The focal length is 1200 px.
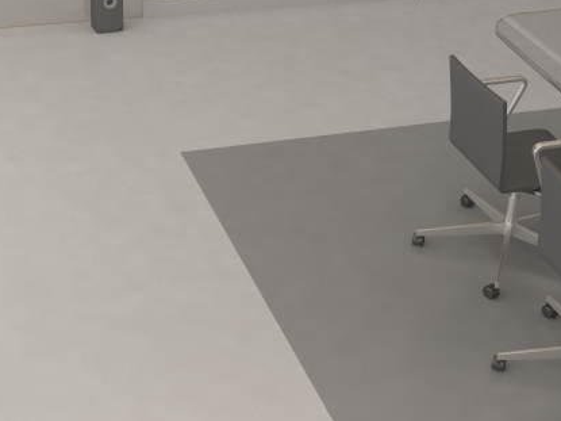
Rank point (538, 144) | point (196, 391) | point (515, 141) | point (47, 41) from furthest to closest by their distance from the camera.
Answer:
point (47, 41), point (515, 141), point (538, 144), point (196, 391)

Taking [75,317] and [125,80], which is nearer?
[75,317]

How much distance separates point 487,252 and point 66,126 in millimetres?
2061

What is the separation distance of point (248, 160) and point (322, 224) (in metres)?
0.61

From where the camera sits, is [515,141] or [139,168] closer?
[515,141]

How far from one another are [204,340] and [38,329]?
1.94ft

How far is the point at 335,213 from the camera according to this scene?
507cm

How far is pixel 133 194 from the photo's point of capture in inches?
202

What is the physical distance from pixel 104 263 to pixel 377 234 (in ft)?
3.68

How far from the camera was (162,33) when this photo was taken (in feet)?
21.7

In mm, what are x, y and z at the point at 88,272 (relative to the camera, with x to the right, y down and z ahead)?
(-733, 237, 4612)

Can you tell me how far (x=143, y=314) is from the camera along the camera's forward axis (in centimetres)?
440

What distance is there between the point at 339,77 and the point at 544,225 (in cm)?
241

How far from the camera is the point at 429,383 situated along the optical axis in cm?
414

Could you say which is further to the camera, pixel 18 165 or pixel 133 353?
pixel 18 165

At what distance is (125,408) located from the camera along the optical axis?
3.96 metres

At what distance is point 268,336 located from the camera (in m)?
4.33

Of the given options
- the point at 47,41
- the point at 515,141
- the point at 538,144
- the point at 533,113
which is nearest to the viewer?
the point at 538,144

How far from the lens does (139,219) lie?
16.2 feet

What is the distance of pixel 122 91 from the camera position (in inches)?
235

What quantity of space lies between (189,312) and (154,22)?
2.74 metres

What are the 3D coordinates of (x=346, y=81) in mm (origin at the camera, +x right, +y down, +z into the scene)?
(345, -667, 6205)

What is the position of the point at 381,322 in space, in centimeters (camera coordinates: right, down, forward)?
(38, 41, 443)
